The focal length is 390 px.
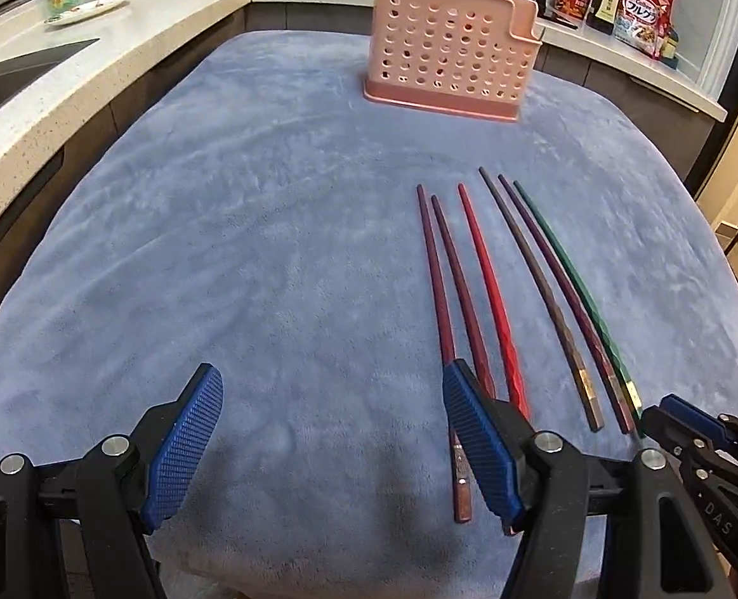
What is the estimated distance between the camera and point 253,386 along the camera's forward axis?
0.624 ft

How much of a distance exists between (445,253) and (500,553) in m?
0.189

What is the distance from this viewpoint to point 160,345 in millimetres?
193

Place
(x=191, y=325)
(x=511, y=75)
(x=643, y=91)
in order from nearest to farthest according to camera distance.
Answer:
(x=191, y=325), (x=511, y=75), (x=643, y=91)

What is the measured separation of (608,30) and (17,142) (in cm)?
138.5

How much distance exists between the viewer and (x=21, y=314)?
0.587 feet

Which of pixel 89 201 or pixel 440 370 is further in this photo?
pixel 89 201

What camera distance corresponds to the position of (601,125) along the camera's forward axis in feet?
1.508

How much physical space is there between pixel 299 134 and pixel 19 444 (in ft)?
1.069

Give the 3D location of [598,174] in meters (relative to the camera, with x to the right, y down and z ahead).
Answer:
(0.261, -0.131, 0.366)

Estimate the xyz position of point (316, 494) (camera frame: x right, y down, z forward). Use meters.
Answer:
(-0.022, 0.091, 0.164)

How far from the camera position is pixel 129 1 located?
0.534 metres

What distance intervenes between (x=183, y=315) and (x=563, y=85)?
66.5 centimetres

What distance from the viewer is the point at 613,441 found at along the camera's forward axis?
0.637 feet

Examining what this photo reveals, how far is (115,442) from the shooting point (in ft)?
0.226

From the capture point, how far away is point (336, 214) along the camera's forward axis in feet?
0.882

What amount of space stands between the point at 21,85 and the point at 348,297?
2.113 feet

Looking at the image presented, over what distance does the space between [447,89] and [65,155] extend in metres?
0.403

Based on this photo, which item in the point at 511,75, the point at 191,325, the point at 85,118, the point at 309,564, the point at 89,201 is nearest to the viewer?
the point at 309,564

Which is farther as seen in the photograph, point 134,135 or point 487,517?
point 134,135

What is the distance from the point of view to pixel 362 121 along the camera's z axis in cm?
35.1

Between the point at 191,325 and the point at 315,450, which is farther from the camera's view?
the point at 191,325

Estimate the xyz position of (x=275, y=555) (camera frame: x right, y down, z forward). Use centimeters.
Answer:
(-3.8, 11.7, 14.5)
